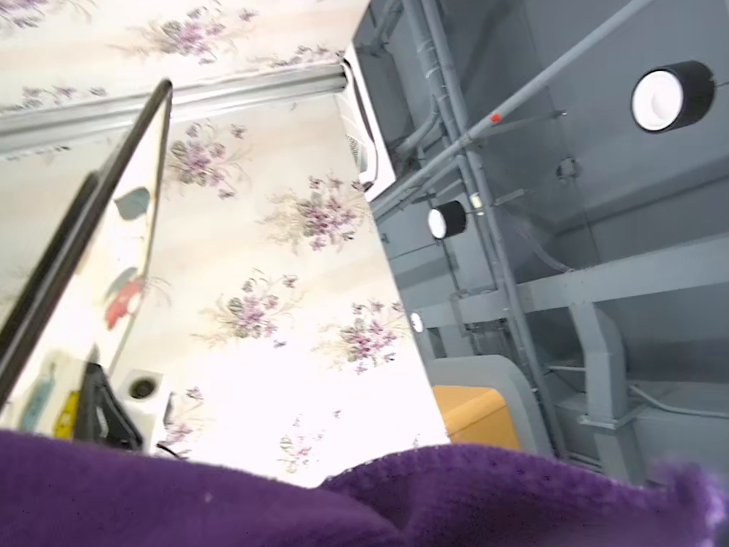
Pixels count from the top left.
(1) which of point (274, 361) and point (110, 259) does the camera see from farther away
Solution: I think point (274, 361).
(2) How far away from the viewer does point (230, 24) sit? In mm, please.
Solution: Looks like 674 mm.
(3) Point (708, 179) or point (243, 212), which one's closer?
Solution: Point (243, 212).
(4) For this image, determine the depth of point (225, 121). In mm, please.
Solution: Roughly 818 mm.
(5) Estimate the real-world distance between point (708, 179) and point (225, 121). In mm, please.
Solution: Approximately 2354 mm.
